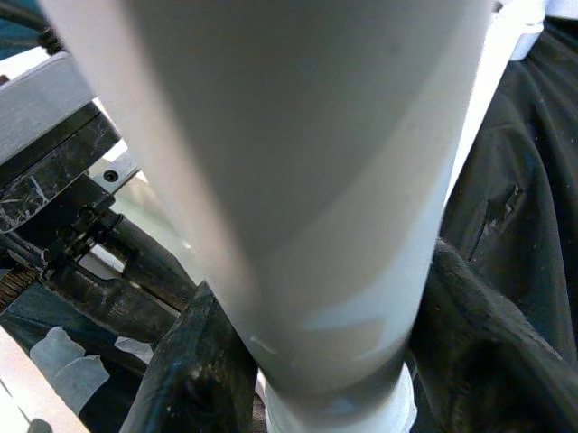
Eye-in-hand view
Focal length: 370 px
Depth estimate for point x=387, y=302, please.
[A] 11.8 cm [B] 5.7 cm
B
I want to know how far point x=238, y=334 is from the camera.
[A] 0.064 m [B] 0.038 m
A
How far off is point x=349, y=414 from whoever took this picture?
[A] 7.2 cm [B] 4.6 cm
A
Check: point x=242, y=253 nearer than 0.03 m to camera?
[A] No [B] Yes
A
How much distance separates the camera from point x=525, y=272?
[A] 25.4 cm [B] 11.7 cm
A
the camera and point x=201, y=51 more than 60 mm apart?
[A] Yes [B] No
B
